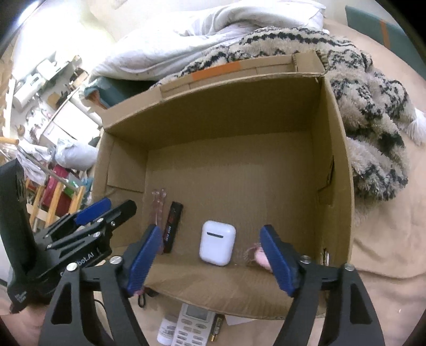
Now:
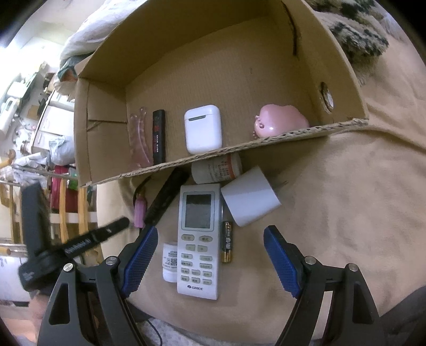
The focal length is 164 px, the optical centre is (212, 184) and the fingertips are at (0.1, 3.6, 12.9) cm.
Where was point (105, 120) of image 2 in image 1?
[123, 187]
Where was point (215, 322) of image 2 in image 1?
out of view
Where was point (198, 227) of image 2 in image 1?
[197, 317]
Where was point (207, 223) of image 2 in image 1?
[204, 316]
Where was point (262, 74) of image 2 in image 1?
[282, 204]
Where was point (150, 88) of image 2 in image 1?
[174, 170]
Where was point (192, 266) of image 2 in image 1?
[186, 340]
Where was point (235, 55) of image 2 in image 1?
[264, 173]
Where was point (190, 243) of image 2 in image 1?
[188, 326]
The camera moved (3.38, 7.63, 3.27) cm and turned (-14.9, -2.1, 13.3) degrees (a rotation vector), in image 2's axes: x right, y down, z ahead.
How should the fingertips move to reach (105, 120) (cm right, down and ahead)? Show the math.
Same point in image 1: (123, 187)
Lens distortion: too large to triangulate
Estimated depth: about 20.3 cm
Right of the camera: about -16.8 cm
Down from the camera: about -10.1 cm
From the fingertips = (right, down, depth) - fingertips = (-16.8, -10.1, 20.3) - (0.1, 3.6, 12.9) = (-16.9, -13.7, 7.4) cm
Between the fingers? no
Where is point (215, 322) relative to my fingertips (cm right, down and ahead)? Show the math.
Same point in image 1: out of view, so can't triangulate
Estimated depth: about 14.7 cm
Right of the camera: about 0.4 cm
Down from the camera: about 16.7 cm
From the fingertips = (right, down, depth) - fingertips = (0.4, 16.7, 14.7) - (0.1, 3.6, 12.9) = (0.3, 13.1, 1.8) cm
Between the fingers? no
